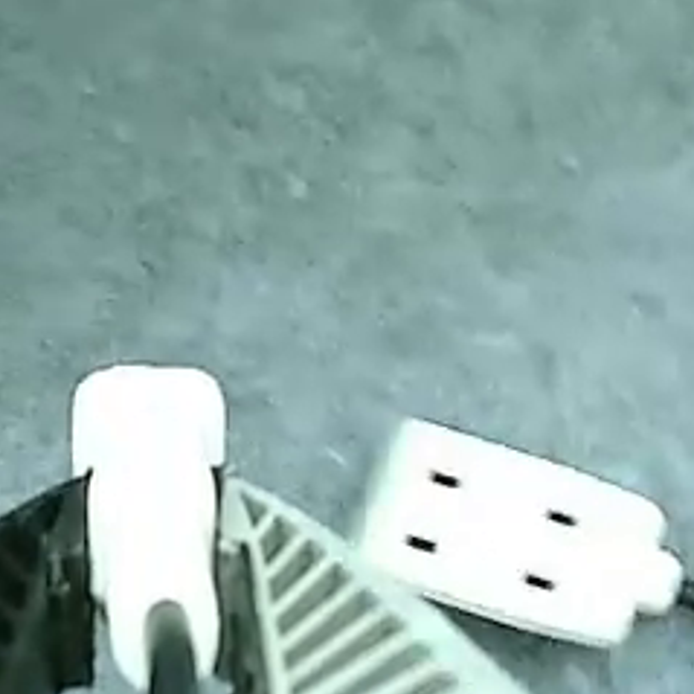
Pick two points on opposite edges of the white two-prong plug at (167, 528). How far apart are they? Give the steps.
Actual size ≈ 1.2 cm
Edge pixels: (88, 528), (216, 528)
Size in the image = 216 − 88 = 128 px
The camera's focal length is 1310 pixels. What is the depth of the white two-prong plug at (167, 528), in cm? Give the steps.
Distance from the camera = focal length × actual size ÷ size in the image = 1310 × 1.2 ÷ 128 = 12.3 cm
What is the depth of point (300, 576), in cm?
11.3
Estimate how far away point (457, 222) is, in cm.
25.3
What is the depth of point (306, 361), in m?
0.254
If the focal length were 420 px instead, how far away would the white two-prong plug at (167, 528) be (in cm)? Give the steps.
Distance from the camera = focal length × actual size ÷ size in the image = 420 × 1.2 ÷ 128 = 3.9 cm
